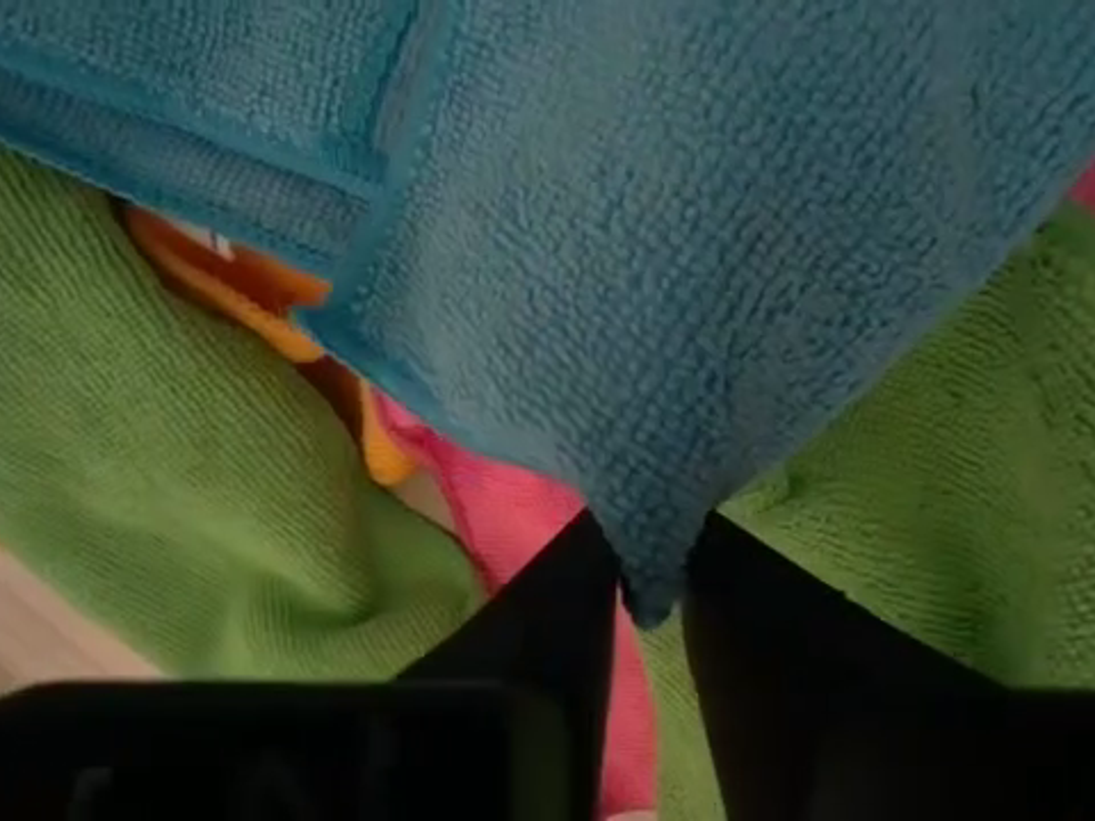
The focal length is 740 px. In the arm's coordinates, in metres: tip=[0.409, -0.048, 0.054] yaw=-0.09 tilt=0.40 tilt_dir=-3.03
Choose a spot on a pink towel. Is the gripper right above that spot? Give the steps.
Pink towel: pixel (514, 509)
Spot straight below the gripper: (662, 546)
Gap right in the image ≈ -0.051 m
Gap up in the image ≈ -0.032 m (as if seen from straight overhead; perspective puts the point's pixel above the landing spot)
Image right, in the arm's axes = (cos(yaw), sin(yaw)) = (cos(-0.09), sin(-0.09)) = (0.996, -0.090)
Image up, in the arm's axes = (-sin(yaw), cos(yaw)) = (0.090, 0.996)
Move = gap right × image right + gap up × image up = -0.051 × (0.996, -0.090) + (-0.032) × (0.090, 0.996) = (-0.054, -0.027) m
Goal = tip + move = (0.409, -0.048) + (-0.054, -0.027) = (0.355, -0.075) m
Length of the move = √((-0.054)² + (-0.027)²) = 0.060 m
Lined up (within 0.02 m)? 0.060 ≥ 0.02, so no
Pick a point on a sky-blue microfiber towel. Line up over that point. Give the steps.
Sky-blue microfiber towel: pixel (646, 206)
Spot straight below the gripper: (662, 546)
Gap right in the image ≈ -0.002 m
Gap up in the image ≈ 0.049 m
Image right, in the arm's axes = (cos(yaw), sin(yaw)) = (cos(-0.09), sin(-0.09)) = (0.996, -0.090)
Image up, in the arm's axes = (-sin(yaw), cos(yaw)) = (0.090, 0.996)
Move = gap right × image right + gap up × image up = -0.002 × (0.996, -0.090) + 0.049 × (0.090, 0.996) = (0.002, 0.049) m
Goal = tip + move = (0.409, -0.048) + (0.002, 0.049) = (0.411, 0.001) m
Length of the move = √(0.002² + 0.049²) = 0.049 m
Lined up already (within 0.02 m)? 0.049 ≥ 0.02, so no
